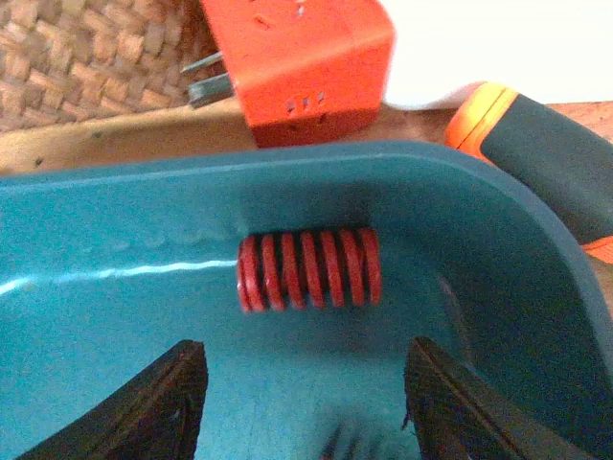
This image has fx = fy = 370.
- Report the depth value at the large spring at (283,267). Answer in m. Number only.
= 0.138
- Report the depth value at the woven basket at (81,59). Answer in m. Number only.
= 0.145
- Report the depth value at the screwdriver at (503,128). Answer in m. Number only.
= 0.139
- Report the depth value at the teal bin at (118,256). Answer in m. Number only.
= 0.160
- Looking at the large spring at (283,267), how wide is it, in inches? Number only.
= 1.0
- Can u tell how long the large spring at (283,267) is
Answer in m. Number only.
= 0.052
